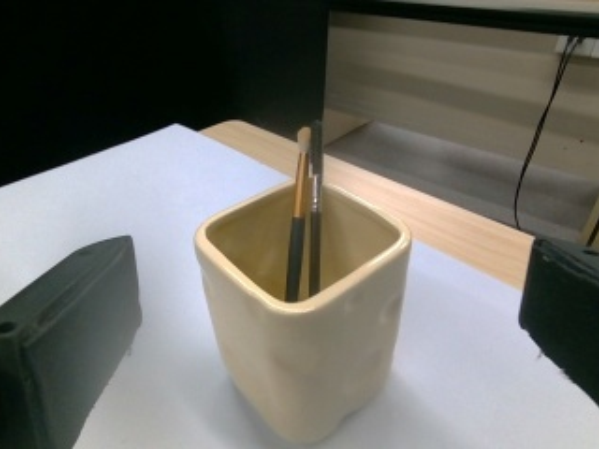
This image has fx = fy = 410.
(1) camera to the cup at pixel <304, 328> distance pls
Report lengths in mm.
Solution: 157 mm
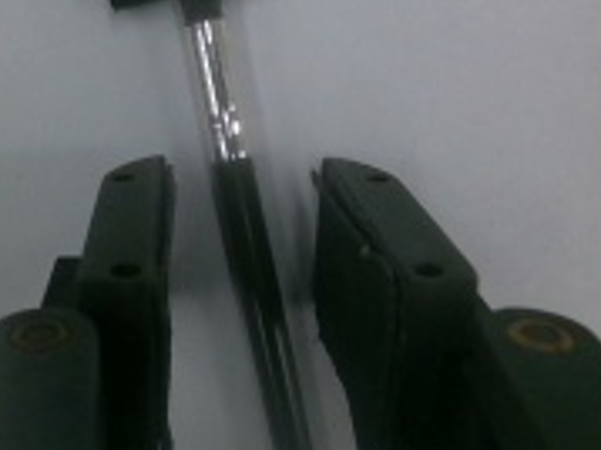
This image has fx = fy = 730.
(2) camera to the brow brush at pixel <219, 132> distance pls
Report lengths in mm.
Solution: 108 mm
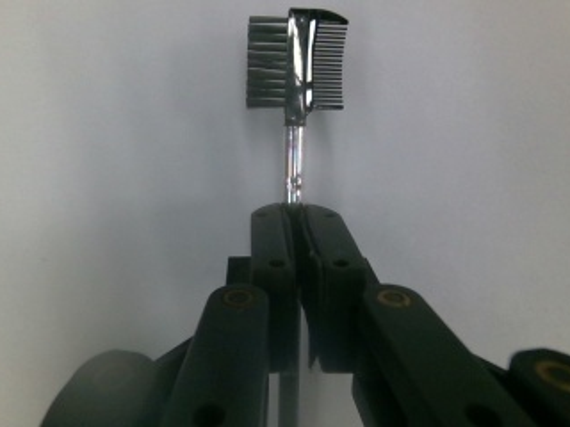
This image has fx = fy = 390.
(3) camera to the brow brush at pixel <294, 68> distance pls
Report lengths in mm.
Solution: 87 mm
